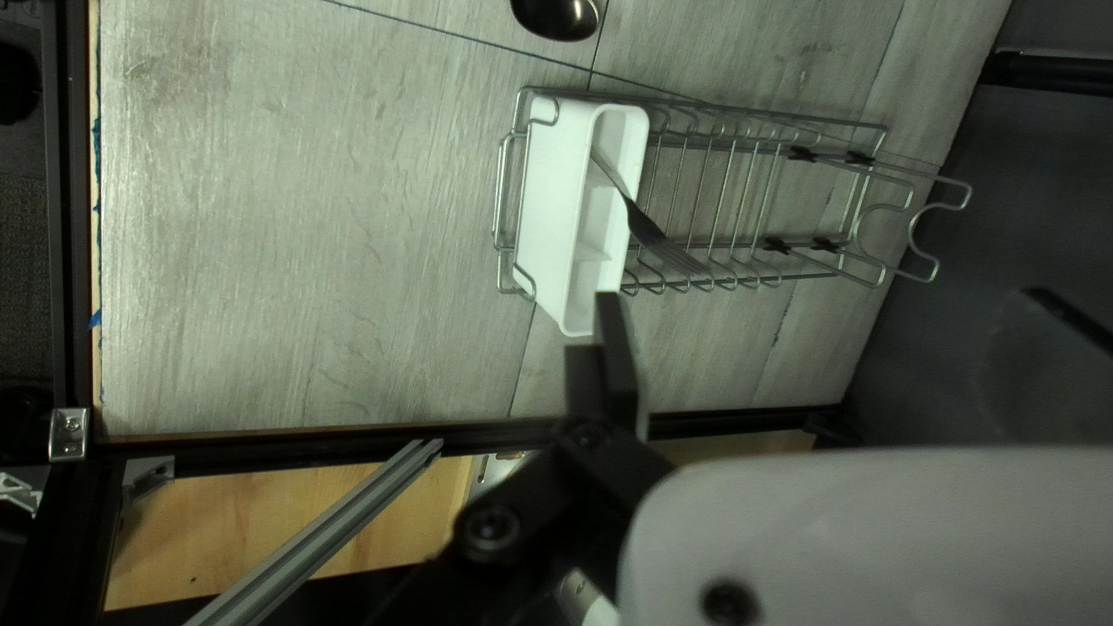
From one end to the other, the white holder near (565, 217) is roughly 15 cm.
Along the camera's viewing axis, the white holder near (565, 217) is 41 cm out.
